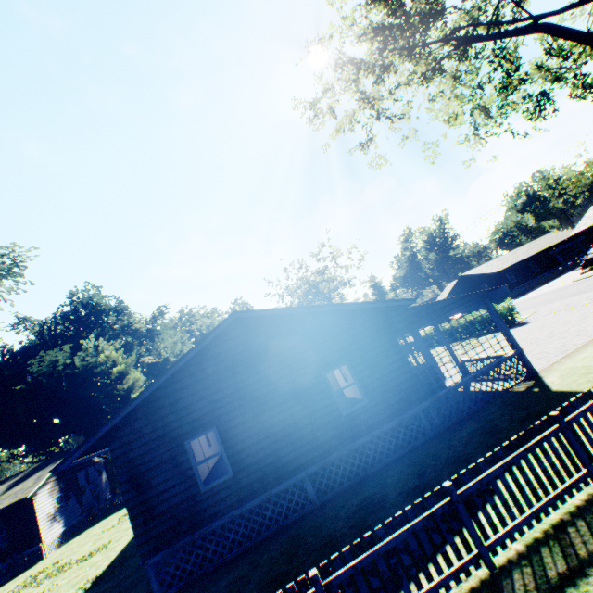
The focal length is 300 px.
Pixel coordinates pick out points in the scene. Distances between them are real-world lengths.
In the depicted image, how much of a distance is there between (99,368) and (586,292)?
48.7m

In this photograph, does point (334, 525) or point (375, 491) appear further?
point (375, 491)

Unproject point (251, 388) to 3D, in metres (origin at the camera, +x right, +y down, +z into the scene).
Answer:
(-1.54, 3.15, 10.14)

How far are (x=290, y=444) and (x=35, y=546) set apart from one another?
2500 cm

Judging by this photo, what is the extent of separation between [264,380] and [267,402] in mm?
735

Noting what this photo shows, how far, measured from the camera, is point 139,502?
29.0ft

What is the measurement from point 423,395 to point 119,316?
4760 cm

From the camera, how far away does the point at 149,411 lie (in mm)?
9594

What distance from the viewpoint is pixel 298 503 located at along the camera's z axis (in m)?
10.2

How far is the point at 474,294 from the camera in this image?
1159 cm

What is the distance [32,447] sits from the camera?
3303 centimetres

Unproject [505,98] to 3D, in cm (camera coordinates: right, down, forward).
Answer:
(1133, -1073, 1608)

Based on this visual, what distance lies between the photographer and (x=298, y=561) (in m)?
7.05

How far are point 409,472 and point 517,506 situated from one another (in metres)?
4.11

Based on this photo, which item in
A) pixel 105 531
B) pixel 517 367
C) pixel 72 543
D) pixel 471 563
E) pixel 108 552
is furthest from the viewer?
pixel 72 543

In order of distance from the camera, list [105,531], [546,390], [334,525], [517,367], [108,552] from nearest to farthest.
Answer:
[334,525]
[546,390]
[517,367]
[108,552]
[105,531]

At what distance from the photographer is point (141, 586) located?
31.9ft

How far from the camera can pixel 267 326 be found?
10.8 metres

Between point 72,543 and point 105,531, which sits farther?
point 72,543

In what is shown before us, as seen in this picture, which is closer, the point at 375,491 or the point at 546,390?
the point at 375,491

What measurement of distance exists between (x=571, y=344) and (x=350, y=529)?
1241 cm

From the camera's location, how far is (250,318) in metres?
10.9

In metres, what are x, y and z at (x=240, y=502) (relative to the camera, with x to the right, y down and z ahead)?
(-1.73, 6.34, 9.12)
